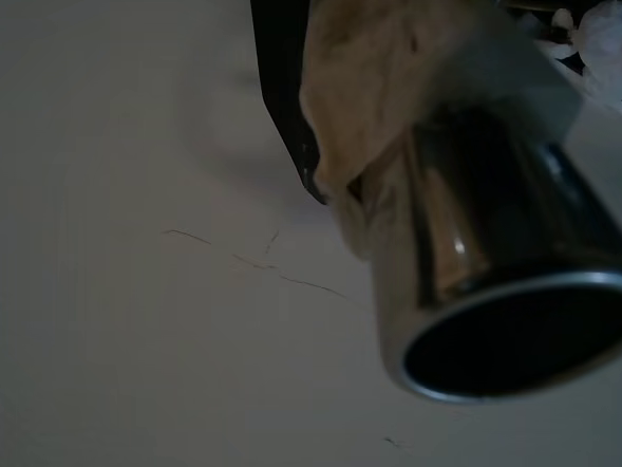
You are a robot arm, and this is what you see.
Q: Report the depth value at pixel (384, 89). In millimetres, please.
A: Pixel (384, 89) sits about 46 millimetres away.
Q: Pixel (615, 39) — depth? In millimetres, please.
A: Pixel (615, 39) sits about 527 millimetres away.
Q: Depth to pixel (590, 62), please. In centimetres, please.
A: 54.9 centimetres or so.
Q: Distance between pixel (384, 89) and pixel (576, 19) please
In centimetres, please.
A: It's about 66.4 centimetres.
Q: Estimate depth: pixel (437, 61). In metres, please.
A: The camera is 0.044 metres from pixel (437, 61).
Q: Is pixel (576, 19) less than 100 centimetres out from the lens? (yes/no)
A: yes
